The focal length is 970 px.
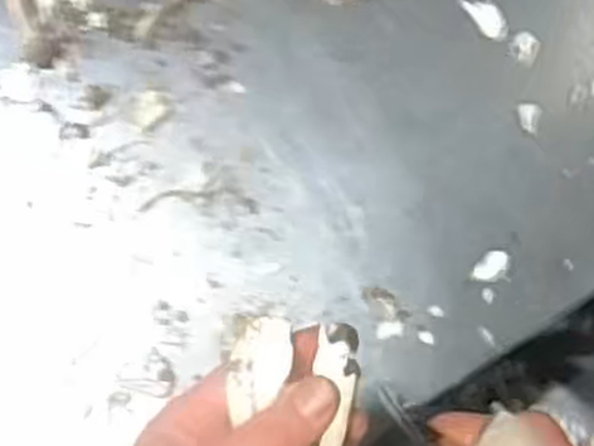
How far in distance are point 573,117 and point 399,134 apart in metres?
0.124

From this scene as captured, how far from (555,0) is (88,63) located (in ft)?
1.090

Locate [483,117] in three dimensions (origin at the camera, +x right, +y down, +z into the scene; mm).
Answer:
(131, -72, 694)

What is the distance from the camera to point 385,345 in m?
0.648

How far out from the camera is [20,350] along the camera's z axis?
62.4 centimetres

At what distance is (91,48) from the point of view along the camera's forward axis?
0.670 m

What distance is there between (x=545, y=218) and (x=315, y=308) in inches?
6.83

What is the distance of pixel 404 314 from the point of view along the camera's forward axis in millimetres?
647

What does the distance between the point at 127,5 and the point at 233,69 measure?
3.32 inches

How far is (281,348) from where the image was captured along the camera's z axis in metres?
0.359

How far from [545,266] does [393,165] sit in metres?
0.125

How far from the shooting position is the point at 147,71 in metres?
0.673

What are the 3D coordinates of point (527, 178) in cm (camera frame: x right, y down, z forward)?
(16.0, -3.0, 68.6)

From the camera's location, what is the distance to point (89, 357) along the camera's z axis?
62.5 cm

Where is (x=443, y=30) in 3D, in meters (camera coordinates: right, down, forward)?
(0.103, -0.134, 0.706)

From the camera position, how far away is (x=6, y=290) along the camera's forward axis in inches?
24.74

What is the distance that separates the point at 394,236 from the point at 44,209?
235 mm

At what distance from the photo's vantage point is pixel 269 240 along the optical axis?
0.653 meters
